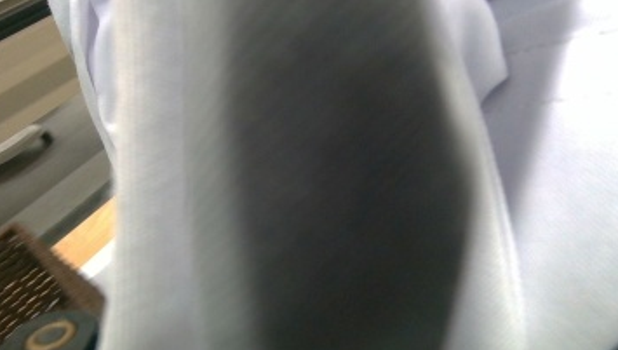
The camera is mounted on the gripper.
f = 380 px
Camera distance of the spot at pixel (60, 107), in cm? 183.0
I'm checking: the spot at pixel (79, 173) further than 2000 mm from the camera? no
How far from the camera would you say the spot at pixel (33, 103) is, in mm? 1221
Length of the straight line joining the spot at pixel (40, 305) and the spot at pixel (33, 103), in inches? 44.1
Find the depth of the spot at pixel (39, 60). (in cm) 118.3
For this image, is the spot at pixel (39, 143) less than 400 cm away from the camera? yes
